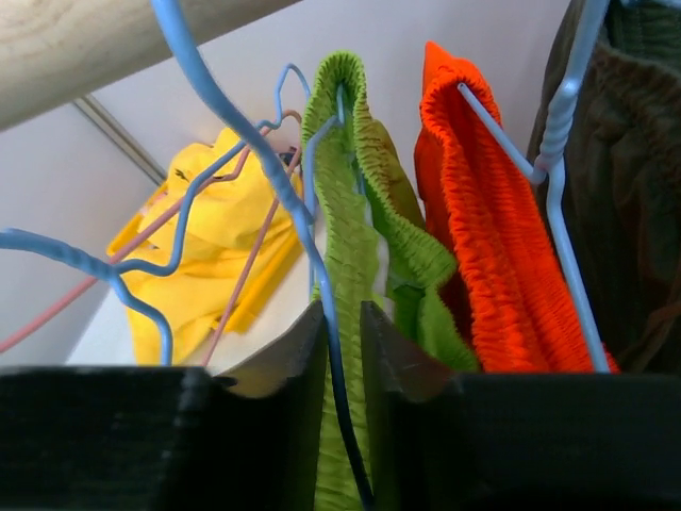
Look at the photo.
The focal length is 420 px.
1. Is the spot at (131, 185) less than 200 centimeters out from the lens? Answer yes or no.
yes
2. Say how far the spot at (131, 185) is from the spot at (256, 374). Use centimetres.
98.2
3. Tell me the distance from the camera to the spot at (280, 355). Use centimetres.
9.6
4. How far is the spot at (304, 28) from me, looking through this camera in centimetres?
49.4
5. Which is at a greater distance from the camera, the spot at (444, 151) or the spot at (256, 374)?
spot at (444, 151)
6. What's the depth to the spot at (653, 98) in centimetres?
18.6
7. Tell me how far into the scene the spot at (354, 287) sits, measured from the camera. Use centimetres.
17.8
